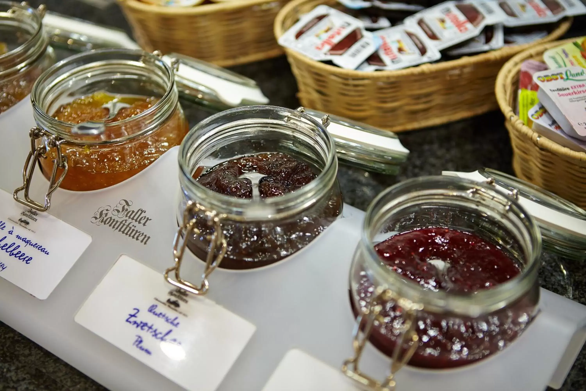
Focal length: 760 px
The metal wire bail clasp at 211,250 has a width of 2.8 cm.
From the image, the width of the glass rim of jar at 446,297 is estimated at 8.6 cm.
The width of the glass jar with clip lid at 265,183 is 9.0 cm.
